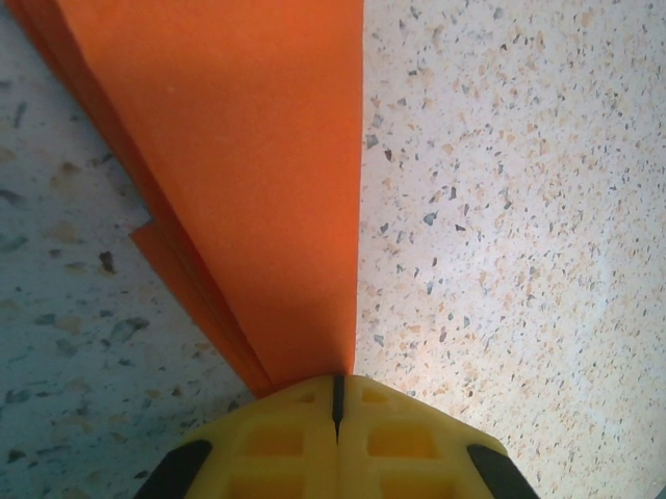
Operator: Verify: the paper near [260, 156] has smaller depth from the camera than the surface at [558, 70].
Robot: yes
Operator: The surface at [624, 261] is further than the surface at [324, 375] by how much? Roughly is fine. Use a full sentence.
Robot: Relative to the surface at [324, 375], the surface at [624, 261] is further back by 8 cm.
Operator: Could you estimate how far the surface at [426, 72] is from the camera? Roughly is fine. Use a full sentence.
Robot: In camera coordinates, the surface at [426, 72] has a depth of 9 cm.
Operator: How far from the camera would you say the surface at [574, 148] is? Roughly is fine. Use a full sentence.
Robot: As far as I can tell, the surface at [574, 148] is 13 cm from the camera.
